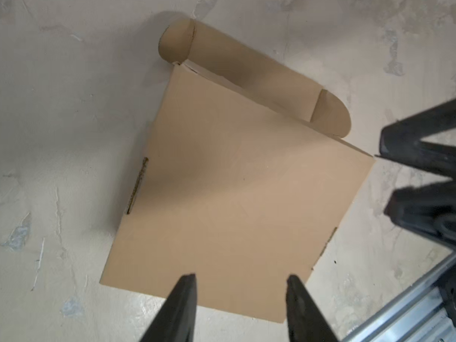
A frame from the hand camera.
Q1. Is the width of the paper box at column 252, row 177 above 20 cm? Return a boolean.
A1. false

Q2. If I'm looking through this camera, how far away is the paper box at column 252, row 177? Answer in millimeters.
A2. 169 mm

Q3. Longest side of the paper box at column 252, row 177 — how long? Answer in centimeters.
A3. 22.4 cm

